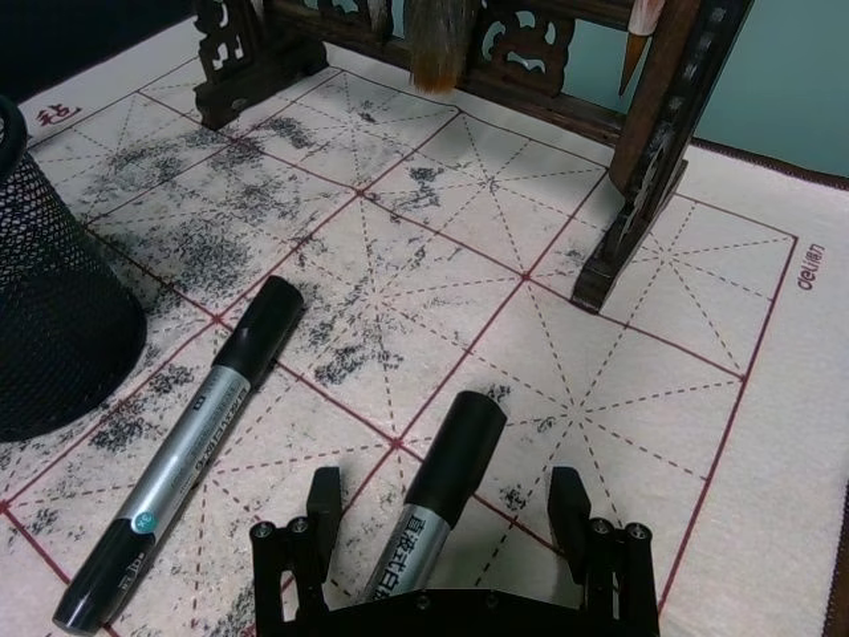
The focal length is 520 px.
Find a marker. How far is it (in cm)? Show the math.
Pixel: (120, 558)
Opposite edges: (160, 447), (201, 472)
Apparent size = √((201 - 160)² + (472 - 447)²) = 48 px
True size ≈ 1.6 cm
Distance from the camera = focal length · true size / apparent size = 520 · 1.6 / 48 = 17.3 cm
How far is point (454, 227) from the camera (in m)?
0.267
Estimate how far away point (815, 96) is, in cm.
27.0
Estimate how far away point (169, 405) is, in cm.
20.8
